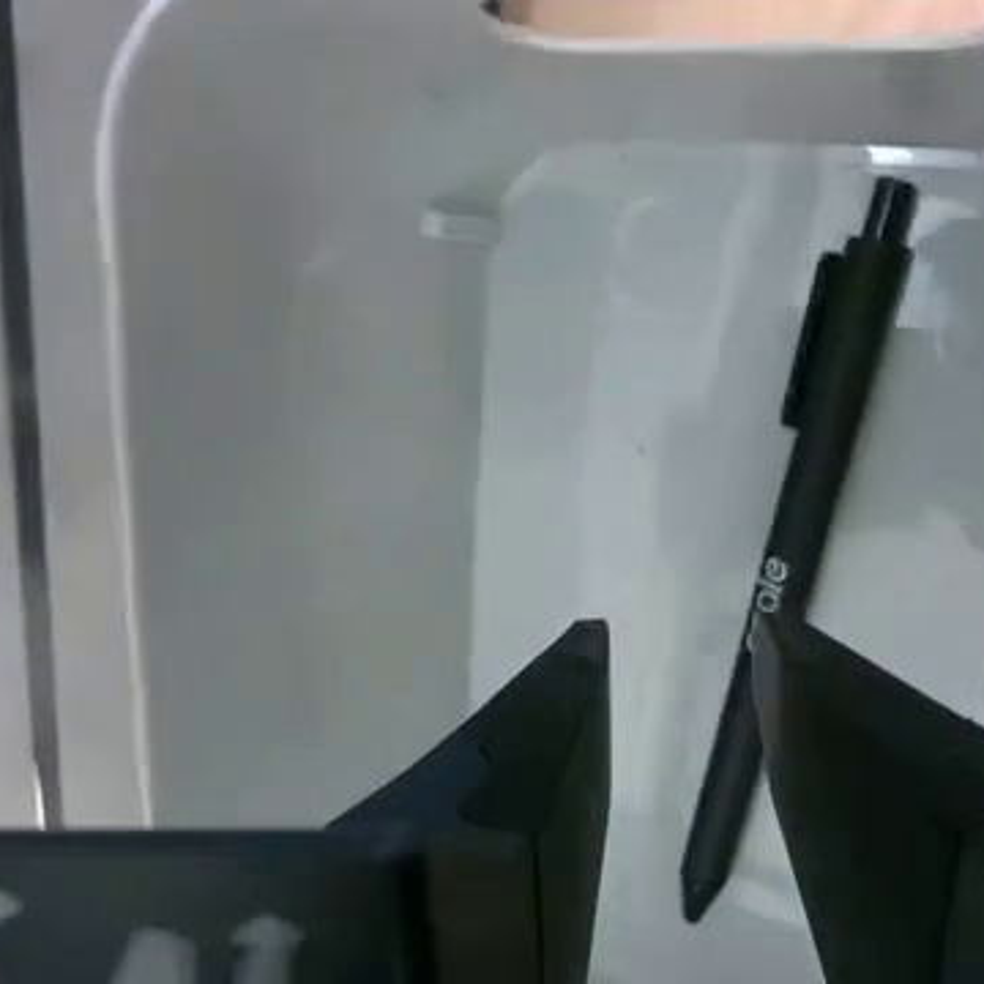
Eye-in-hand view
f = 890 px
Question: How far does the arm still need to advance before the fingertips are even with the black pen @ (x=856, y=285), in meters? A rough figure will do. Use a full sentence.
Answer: The fingertips would come level with the black pen @ (x=856, y=285) after a forward move of 0.05 m.

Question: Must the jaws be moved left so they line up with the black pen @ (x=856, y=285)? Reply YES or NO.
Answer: NO

